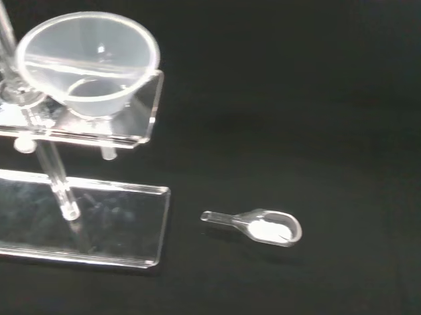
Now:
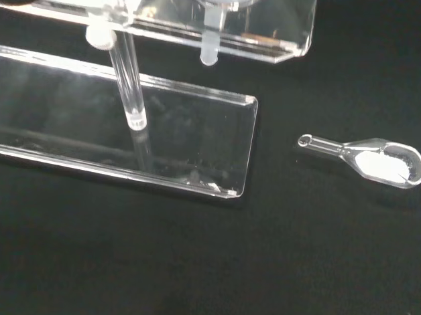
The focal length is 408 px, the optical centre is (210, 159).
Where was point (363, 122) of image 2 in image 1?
[253, 199]
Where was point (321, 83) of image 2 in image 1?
[220, 173]
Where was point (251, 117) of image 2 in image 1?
[165, 202]
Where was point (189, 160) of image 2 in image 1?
[114, 240]
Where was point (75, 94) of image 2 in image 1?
[22, 198]
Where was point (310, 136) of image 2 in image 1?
[209, 212]
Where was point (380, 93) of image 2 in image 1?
[265, 177]
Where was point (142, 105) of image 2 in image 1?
[72, 198]
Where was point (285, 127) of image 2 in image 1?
[192, 208]
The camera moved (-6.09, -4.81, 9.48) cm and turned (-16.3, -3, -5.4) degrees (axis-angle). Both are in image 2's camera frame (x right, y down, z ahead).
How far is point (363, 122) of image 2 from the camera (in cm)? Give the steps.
In image 1: (253, 199)
Lens distortion: small
Corrected for the turn = (253, 199) rotated by (16.3, 3, 5.4) degrees = (277, 87)
Shift in x = 277 − 363 = -86 px
Pixels from centre = 277 − 210 = 67 px
Depth = (focal length × move right − pixels from centre × move ahead) ÷ shift = (408 × (-6.09) − 67 × 9.48) ÷ (-86) = (-2484.72 − 635.16) ÷ (-86) = -3119.88 ÷ (-86) = 36.3 cm
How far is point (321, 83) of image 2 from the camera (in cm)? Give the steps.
In image 1: (220, 173)
Lens distortion: small
Corrected for the turn = (220, 173) rotated by (16.3, 3, 5.4) degrees = (246, 57)
Shift in x = 246 − 321 = -75 px
Pixels from centre = 246 − 210 = 36 px
Depth = (focal length × move right − pixels from centre × move ahead) ÷ shift = (408 × (-6.09) − 36 × 9.48) ÷ (-75) = (-2484.72 − 341.28) ÷ (-75) = -2826 ÷ (-75) = 37.7 cm
